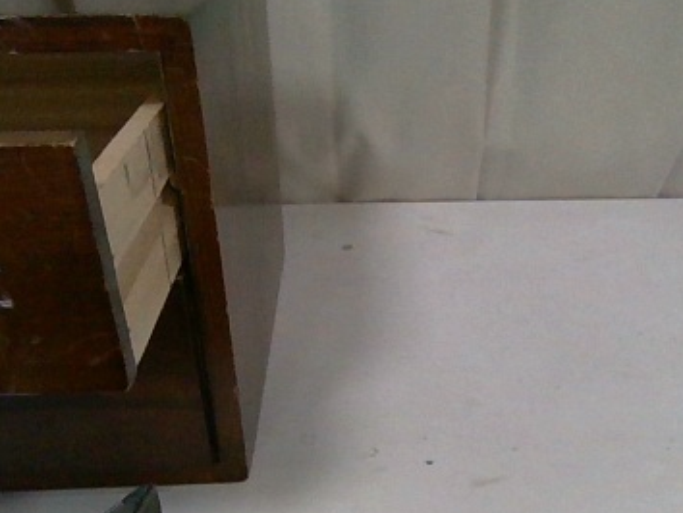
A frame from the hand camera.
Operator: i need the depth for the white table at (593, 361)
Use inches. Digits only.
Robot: 18.3
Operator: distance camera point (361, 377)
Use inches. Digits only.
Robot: 18.0
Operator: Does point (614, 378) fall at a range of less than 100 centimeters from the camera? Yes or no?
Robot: Yes
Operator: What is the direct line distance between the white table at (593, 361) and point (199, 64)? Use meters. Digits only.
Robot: 0.305
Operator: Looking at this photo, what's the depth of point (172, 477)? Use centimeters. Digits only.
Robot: 36.7
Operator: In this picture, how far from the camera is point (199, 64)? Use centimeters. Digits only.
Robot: 28.5
